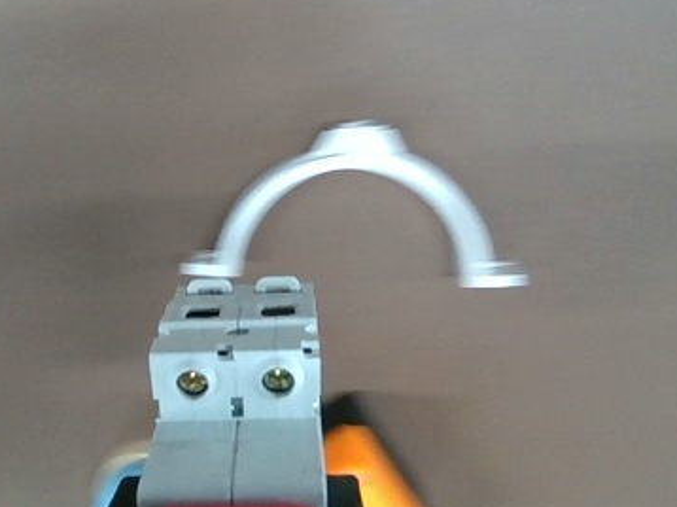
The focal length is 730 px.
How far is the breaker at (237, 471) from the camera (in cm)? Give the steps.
True size ≈ 3.6 cm
Edge pixels: (138, 474), (325, 470)
Size in pixels = √((325 − 138)² + (474 − 470)²) = 187 px
Distance from the camera = focal length × true size / size in pixels = 730 × 3.6 / 187 = 14.1 cm
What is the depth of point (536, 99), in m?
0.322
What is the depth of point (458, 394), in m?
0.378
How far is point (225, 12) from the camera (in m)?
0.313
